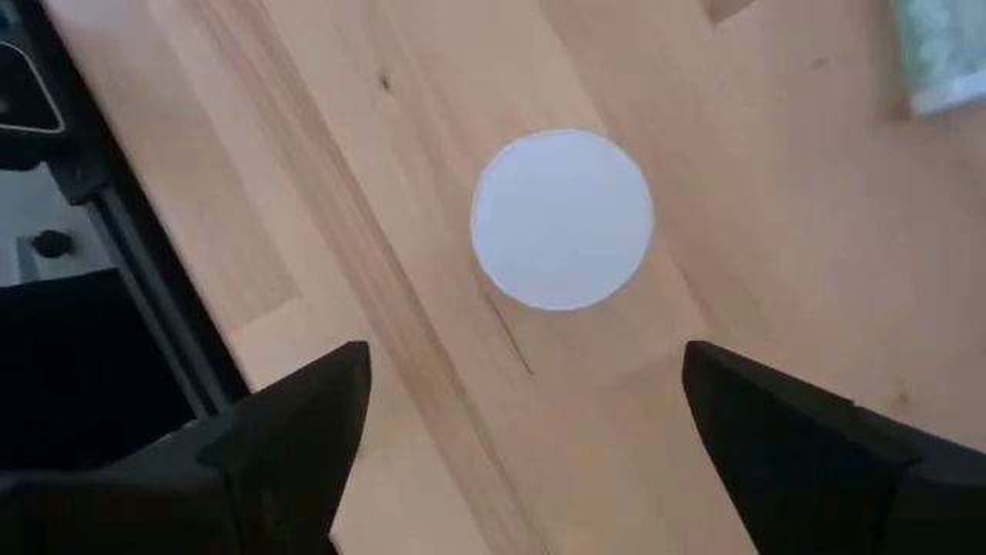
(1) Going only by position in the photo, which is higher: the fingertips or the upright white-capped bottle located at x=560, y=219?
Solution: The upright white-capped bottle located at x=560, y=219
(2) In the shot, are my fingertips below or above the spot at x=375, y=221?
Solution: Below
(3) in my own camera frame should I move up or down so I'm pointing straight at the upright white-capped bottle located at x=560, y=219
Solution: Up
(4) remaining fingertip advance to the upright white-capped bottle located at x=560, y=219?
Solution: Roughly 2.6 cm
